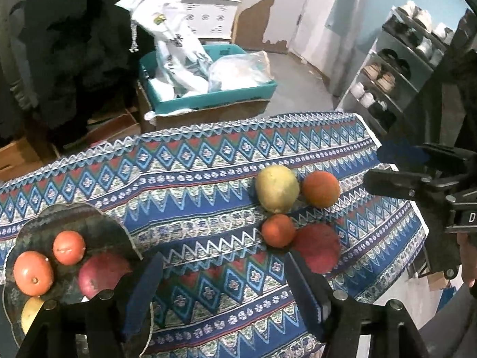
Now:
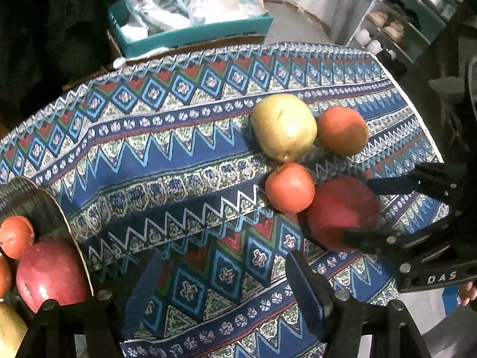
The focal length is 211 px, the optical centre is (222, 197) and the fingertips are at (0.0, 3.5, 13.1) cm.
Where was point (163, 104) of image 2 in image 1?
[193, 165]
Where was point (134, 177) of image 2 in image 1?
[175, 216]
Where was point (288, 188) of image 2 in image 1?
[277, 230]
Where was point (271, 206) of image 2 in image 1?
[264, 242]
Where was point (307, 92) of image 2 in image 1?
[297, 158]
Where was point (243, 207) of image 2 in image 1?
[246, 242]
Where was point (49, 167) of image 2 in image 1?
[99, 198]
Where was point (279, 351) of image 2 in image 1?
[268, 341]
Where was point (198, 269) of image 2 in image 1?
[216, 279]
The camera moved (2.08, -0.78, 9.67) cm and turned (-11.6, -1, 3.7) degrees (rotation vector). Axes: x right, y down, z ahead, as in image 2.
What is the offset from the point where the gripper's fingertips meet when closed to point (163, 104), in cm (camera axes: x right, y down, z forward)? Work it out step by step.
Match in image 1: (193, 165)
Lens distortion: too large to triangulate
Depth ≈ 21.3 cm
Right of the camera ≈ -6.6 cm
Down from the camera ≈ -10.3 cm
From the fingertips = (right, down, depth) - fingertips = (-6.6, -10.3, 21.3) - (0.0, 3.5, 13.1) = (-6.6, -13.8, 8.2) cm
Is that point where the fingertips would close? no
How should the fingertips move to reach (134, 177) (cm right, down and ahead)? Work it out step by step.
Match in image 1: (175, 216)
Lens distortion: too large to triangulate
Depth ≈ 17.4 cm
Right of the camera ≈ -7.7 cm
Down from the camera ≈ -1.7 cm
From the fingertips = (right, down, depth) - fingertips = (-7.7, -1.7, 17.4) - (0.0, 3.5, 13.1) = (-7.7, -5.2, 4.3) cm
Is that point where the fingertips would close? no
